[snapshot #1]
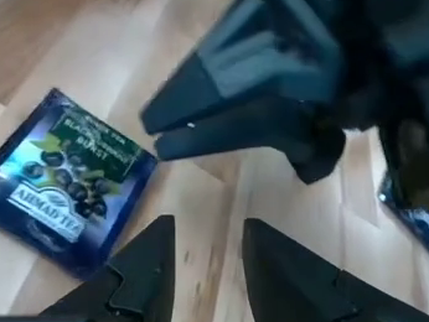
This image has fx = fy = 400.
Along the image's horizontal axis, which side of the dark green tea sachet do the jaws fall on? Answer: Right
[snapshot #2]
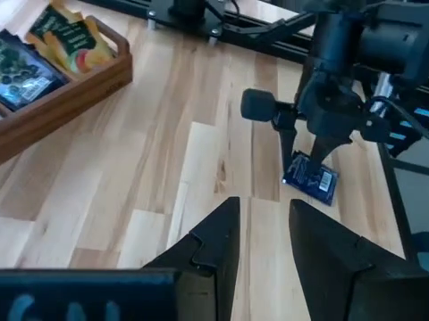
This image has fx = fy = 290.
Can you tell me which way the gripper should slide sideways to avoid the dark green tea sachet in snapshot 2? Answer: Right
